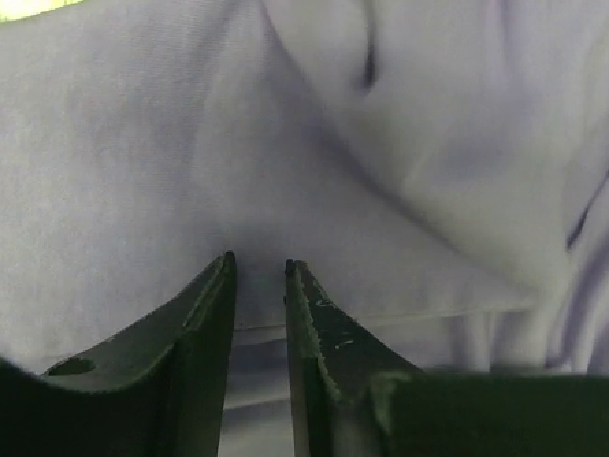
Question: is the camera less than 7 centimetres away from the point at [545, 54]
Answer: No.

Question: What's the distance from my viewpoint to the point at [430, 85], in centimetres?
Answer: Estimated at 15.3 centimetres.

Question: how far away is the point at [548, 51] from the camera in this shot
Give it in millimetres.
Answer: 162 millimetres.

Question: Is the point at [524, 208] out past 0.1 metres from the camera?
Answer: Yes.

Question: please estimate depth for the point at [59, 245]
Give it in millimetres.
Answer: Roughly 141 millimetres.

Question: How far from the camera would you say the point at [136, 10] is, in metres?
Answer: Maybe 0.127 metres.

